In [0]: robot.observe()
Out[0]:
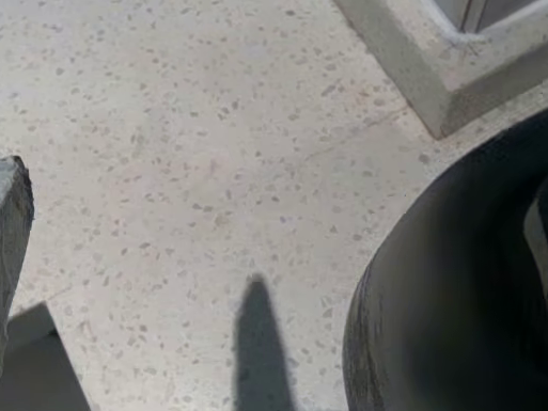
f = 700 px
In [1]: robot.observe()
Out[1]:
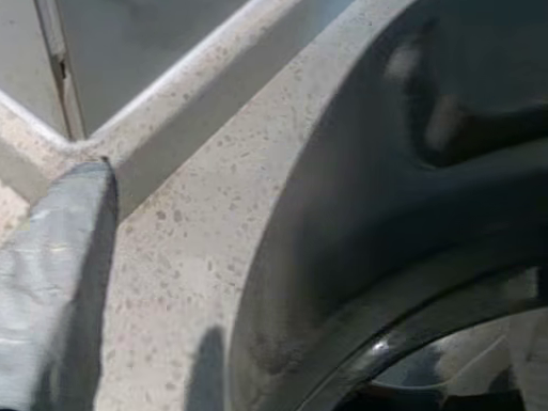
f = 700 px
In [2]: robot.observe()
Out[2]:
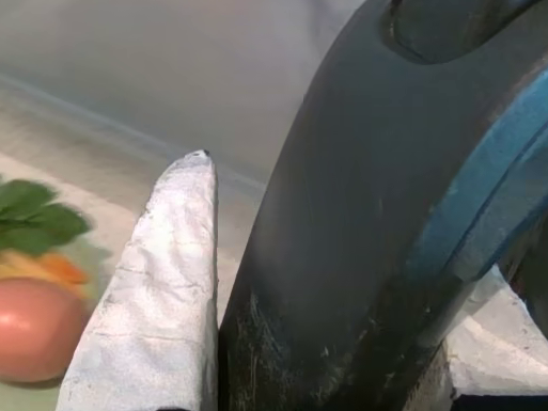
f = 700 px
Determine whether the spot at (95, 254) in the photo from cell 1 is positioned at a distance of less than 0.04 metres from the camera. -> No
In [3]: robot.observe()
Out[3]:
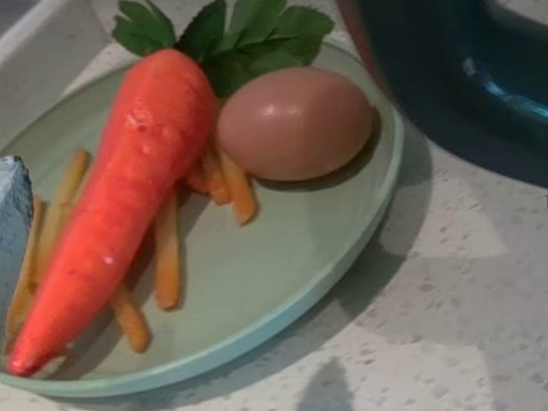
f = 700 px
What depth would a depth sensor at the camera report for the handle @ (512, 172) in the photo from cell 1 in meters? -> About 0.078 metres
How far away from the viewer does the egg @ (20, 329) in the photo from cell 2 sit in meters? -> About 0.285 metres
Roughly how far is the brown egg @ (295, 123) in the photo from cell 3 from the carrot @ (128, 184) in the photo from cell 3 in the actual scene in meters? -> About 0.068 metres
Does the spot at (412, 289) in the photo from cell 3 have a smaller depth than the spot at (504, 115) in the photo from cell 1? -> No
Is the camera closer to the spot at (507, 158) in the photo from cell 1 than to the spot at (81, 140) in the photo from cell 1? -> Yes
